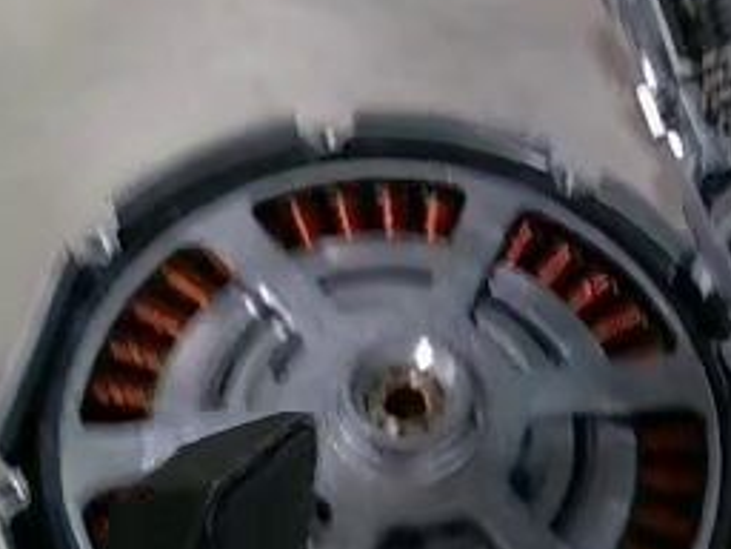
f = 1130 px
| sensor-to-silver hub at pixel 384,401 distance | 13.8 cm |
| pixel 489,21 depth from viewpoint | 20.4 cm |
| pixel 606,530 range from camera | 13.3 cm |
